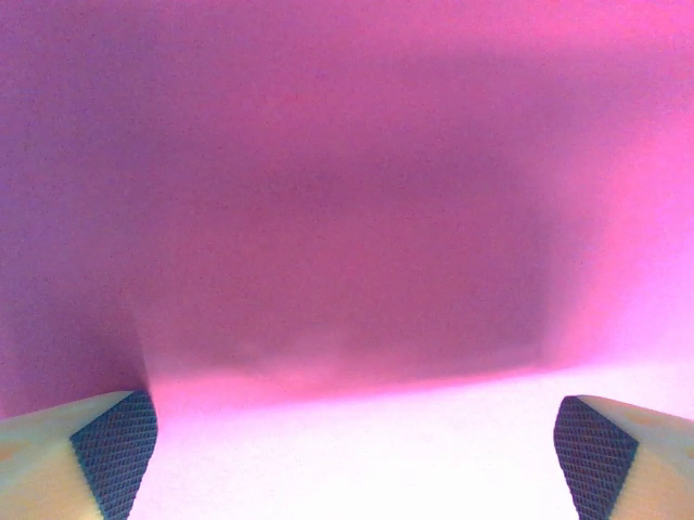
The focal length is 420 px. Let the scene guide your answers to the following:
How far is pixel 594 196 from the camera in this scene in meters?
0.09

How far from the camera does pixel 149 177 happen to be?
78 millimetres

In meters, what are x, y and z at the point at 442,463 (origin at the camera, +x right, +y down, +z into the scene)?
(0.025, 0.053, 0.110)

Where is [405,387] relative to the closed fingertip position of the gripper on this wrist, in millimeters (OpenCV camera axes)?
(13, -4, 8)

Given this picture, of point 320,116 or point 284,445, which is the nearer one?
point 320,116

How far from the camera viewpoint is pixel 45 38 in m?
0.07

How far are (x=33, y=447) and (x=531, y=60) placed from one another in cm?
11.2

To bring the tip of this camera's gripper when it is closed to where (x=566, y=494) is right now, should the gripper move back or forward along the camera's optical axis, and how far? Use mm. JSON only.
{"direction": "forward", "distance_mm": 27}

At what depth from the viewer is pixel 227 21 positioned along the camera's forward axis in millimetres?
72

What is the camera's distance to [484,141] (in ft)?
0.28

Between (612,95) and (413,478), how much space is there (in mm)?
101

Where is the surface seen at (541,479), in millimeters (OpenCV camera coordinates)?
(55, 62, 117)

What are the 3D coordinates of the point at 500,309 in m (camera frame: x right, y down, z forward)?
(0.036, 0.012, 0.098)

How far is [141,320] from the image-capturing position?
86mm

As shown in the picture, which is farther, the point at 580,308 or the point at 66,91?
the point at 580,308

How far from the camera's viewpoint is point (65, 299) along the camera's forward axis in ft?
0.27

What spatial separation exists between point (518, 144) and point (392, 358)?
5.4cm

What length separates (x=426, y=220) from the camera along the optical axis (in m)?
0.09

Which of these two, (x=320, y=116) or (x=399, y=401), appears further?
(x=399, y=401)

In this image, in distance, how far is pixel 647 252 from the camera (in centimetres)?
10.0

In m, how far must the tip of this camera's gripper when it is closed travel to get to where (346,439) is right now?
0.01

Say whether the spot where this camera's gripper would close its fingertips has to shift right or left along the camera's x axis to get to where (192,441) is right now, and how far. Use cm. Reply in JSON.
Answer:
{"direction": "left", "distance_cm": 3.7}

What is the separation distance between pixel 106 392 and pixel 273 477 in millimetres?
44
